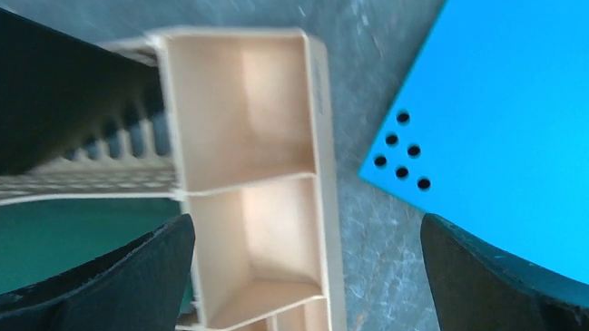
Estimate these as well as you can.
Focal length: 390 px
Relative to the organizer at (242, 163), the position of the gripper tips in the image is lower.
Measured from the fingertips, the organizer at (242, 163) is 12.5cm away.
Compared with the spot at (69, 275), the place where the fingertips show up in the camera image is higher.
